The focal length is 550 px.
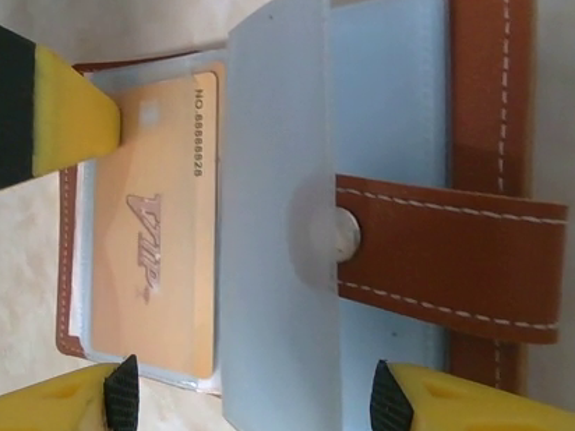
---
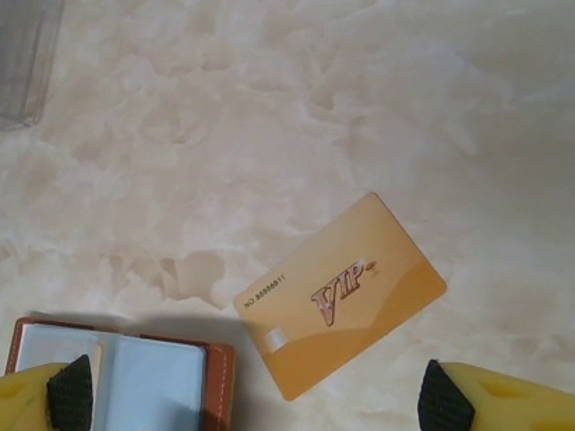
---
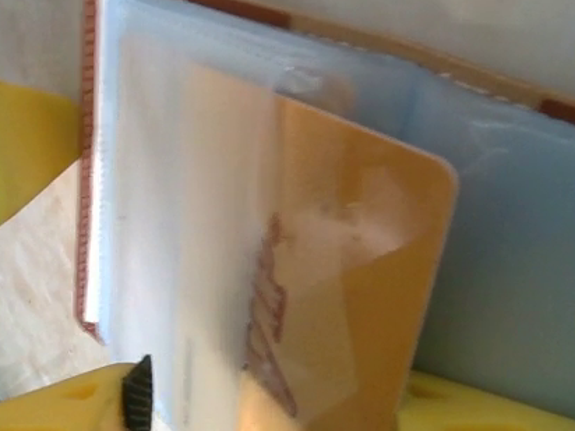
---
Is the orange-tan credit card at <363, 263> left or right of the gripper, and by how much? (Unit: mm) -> 15 right
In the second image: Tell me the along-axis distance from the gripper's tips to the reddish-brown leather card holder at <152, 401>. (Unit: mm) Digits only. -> 113
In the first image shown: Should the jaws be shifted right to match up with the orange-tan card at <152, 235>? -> Nope.
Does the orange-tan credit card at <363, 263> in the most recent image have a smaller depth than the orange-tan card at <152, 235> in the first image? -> Yep.
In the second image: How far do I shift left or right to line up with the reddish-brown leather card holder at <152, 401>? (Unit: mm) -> 44 left
